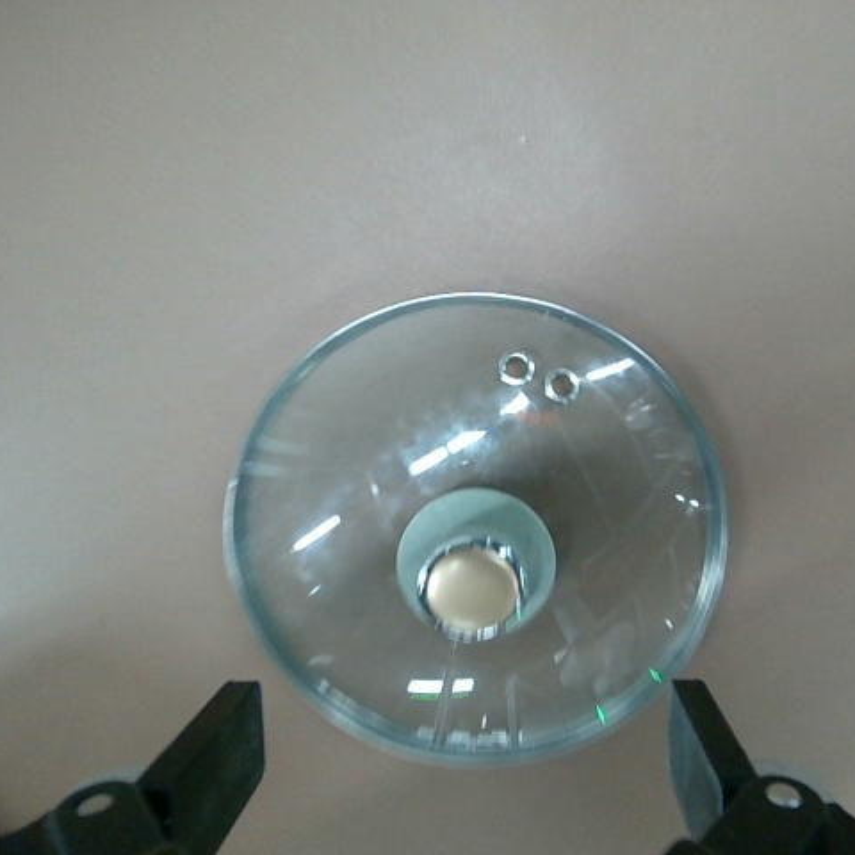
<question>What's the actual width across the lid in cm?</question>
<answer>23.8 centimeters wide.</answer>
